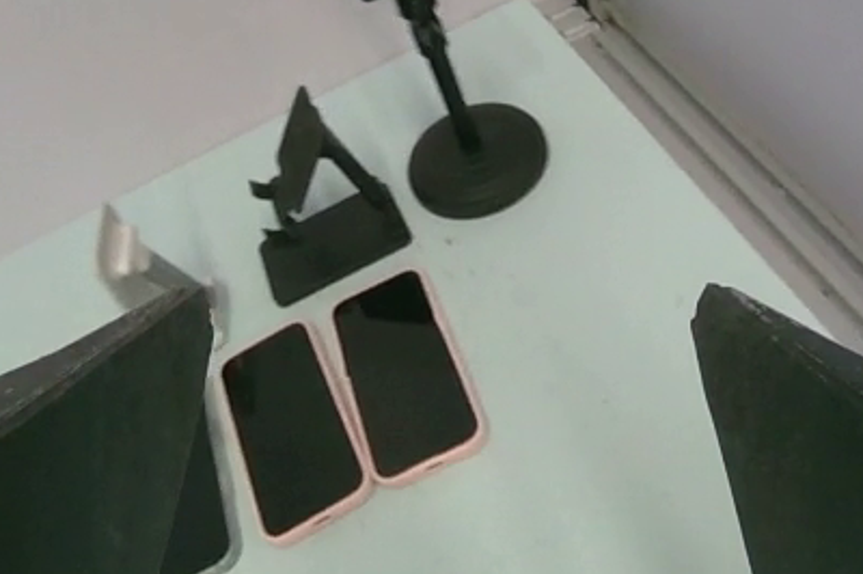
Which sits further from the lens, the black folding stand at (313, 249) or the phone at (406, 376)?

black folding stand

To pick up the phone at (406, 376), how wide is it across? Measure in cm. Digits only.

7.1

